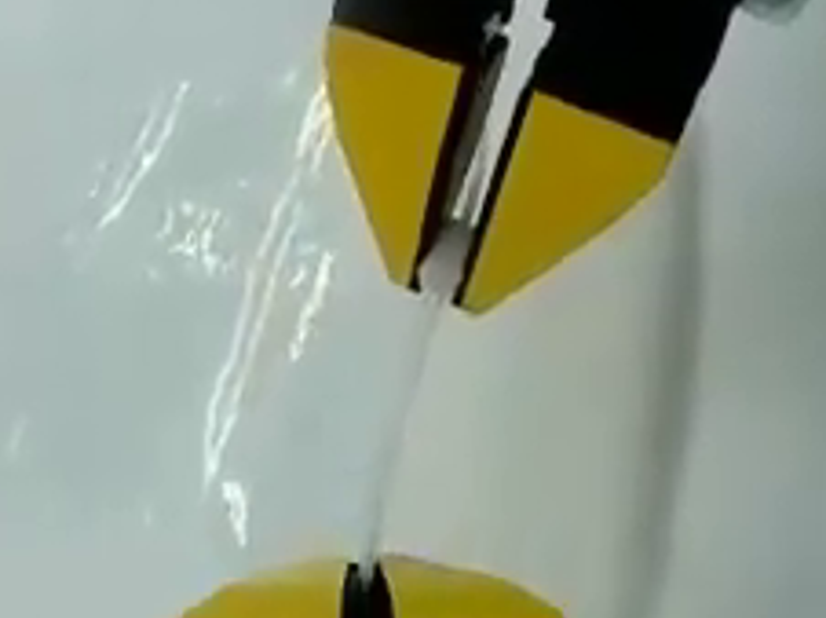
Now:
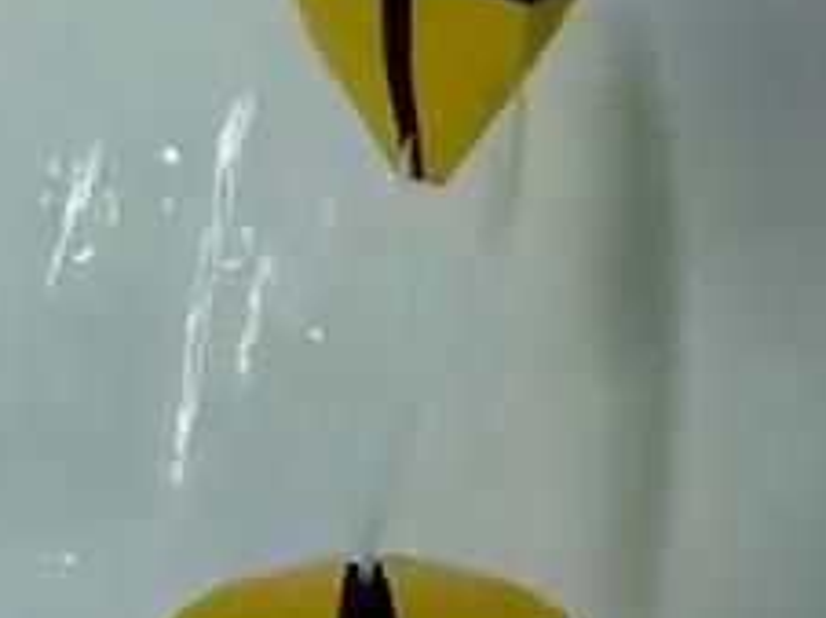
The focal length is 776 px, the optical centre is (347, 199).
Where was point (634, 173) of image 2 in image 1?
[671, 236]
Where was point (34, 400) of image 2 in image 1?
[42, 380]
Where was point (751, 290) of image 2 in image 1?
[769, 359]
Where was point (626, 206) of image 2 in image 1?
[661, 266]
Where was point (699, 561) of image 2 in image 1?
[695, 606]
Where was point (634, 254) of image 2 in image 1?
[664, 312]
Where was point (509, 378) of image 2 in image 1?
[533, 416]
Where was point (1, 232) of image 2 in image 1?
[25, 208]
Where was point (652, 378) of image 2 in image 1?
[669, 431]
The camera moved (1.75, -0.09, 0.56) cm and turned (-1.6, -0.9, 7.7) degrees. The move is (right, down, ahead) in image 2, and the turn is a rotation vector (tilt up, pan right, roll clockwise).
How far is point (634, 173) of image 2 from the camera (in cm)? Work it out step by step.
Match in image 1: (671, 236)
Lens distortion: too large to triangulate
Estimated depth ~ 19.0 cm
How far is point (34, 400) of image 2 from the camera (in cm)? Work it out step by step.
Match in image 1: (42, 380)
Lens distortion: too large to triangulate
Estimated depth ~ 27.4 cm
